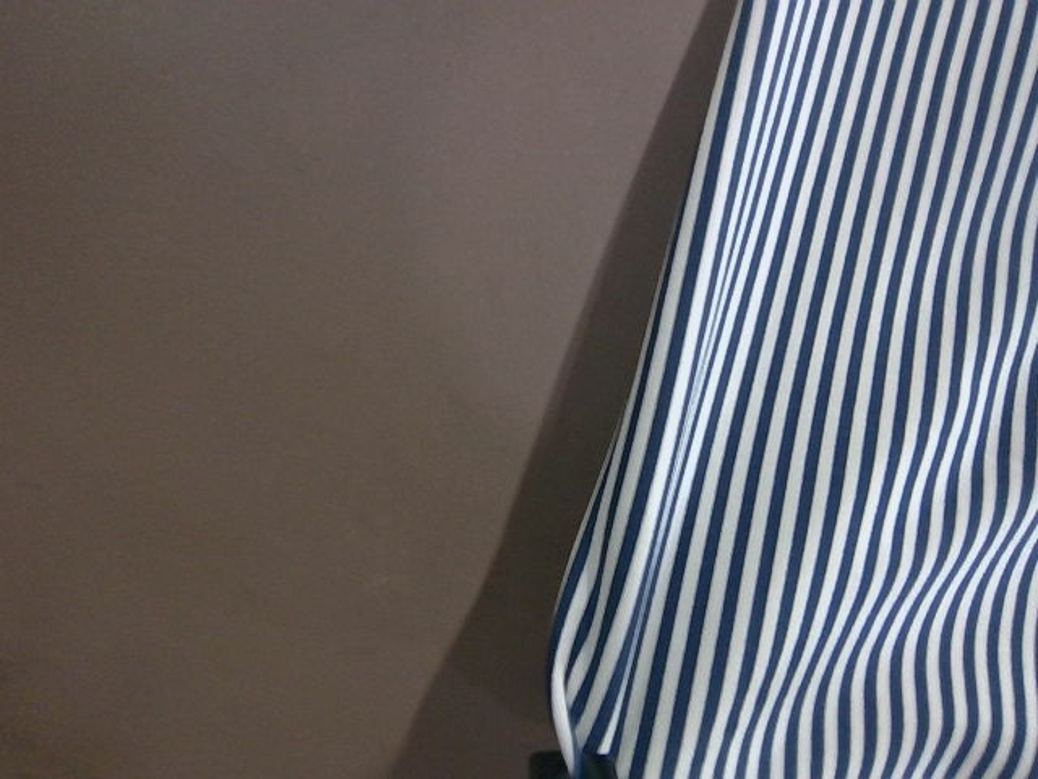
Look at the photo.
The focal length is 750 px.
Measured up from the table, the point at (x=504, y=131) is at 0.0 centimeters.
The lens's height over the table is 20.2 centimeters.
